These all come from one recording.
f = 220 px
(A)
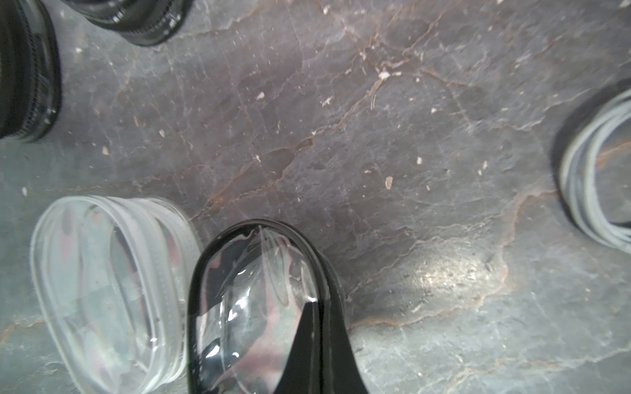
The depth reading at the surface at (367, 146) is twelve centimetres.
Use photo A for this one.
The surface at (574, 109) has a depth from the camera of eleven centimetres.
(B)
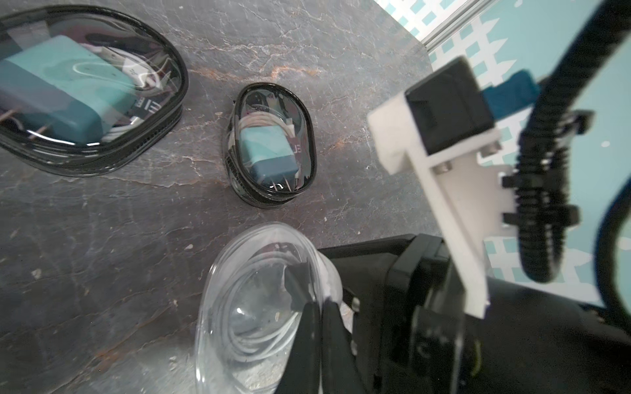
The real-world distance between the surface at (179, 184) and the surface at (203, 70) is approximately eleven centimetres.
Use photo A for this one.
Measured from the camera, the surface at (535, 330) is eleven centimetres away.
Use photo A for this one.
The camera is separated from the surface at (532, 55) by eleven centimetres.
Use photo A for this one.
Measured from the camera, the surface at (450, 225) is twelve centimetres away.
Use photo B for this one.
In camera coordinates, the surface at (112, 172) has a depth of fifteen centimetres.
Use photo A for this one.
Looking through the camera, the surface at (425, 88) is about twelve centimetres away.
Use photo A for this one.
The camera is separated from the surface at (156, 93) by fifteen centimetres.
